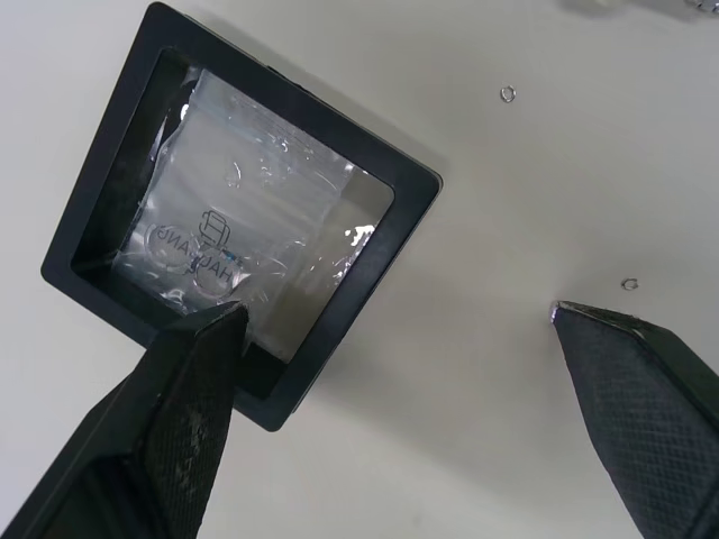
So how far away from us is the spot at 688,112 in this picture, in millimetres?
87 mm
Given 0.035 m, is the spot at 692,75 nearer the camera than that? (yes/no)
no
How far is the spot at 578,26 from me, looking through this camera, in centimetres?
8.7 cm
